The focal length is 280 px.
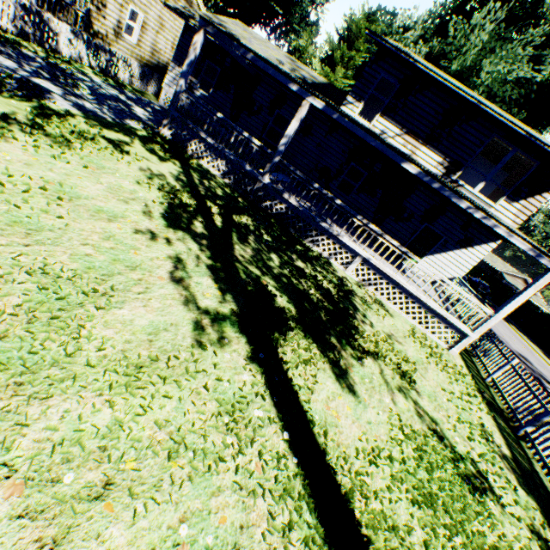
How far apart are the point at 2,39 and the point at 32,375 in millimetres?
14004

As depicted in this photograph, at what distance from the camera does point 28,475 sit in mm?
2164

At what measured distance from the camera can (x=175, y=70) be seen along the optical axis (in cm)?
1614

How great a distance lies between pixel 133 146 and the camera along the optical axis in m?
9.00

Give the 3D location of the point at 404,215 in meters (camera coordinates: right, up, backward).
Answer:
(6.73, 3.11, -14.31)

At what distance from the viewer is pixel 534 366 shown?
60.8 feet

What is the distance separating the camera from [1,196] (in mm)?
4230

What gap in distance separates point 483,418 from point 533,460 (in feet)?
4.80

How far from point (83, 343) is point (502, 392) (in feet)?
40.0

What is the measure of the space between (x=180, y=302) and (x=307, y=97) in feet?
29.3

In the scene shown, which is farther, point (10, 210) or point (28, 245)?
point (10, 210)

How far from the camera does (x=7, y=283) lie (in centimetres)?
324

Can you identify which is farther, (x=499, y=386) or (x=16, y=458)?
(x=499, y=386)

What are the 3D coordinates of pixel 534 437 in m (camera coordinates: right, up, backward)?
(7.21, -4.52, -7.62)

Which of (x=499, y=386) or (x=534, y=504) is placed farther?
(x=499, y=386)

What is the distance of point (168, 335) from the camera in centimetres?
394

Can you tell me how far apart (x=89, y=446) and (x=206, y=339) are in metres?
1.96

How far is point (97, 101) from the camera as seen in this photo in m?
10.5

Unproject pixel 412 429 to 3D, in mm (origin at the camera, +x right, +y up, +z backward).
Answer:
(2674, -2991, -5332)

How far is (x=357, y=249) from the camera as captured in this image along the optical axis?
417 inches

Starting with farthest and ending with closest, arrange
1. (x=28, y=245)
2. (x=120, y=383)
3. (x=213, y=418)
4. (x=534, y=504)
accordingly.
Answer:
1. (x=534, y=504)
2. (x=28, y=245)
3. (x=213, y=418)
4. (x=120, y=383)

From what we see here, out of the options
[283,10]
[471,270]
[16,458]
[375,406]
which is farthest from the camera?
[471,270]

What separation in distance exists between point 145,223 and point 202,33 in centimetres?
921
